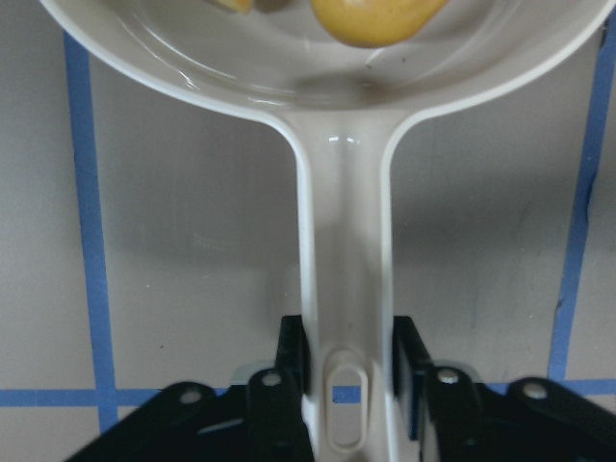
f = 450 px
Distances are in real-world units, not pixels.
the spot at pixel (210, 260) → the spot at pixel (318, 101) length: 3.6 inches.
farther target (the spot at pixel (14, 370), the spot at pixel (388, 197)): The spot at pixel (14, 370).
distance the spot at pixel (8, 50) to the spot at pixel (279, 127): 5.5 inches.
